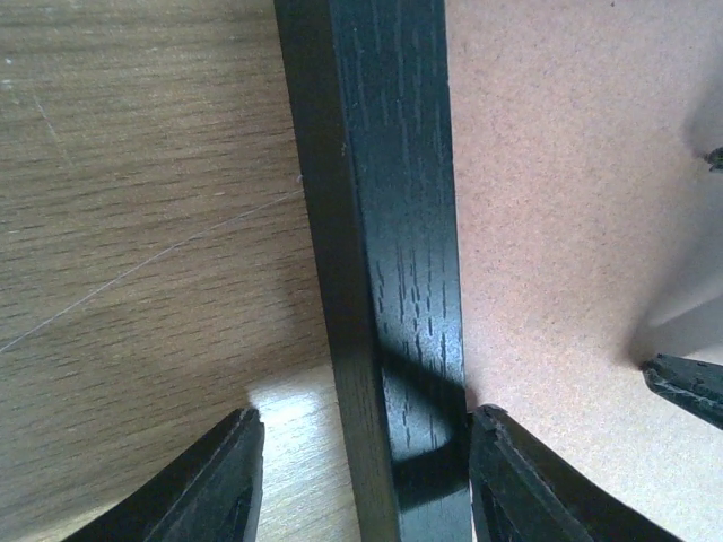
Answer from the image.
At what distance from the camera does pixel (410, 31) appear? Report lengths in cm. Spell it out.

Six centimetres

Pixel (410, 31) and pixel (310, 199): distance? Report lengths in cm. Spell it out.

Three centimetres

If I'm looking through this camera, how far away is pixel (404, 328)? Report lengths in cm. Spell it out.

Eight centimetres

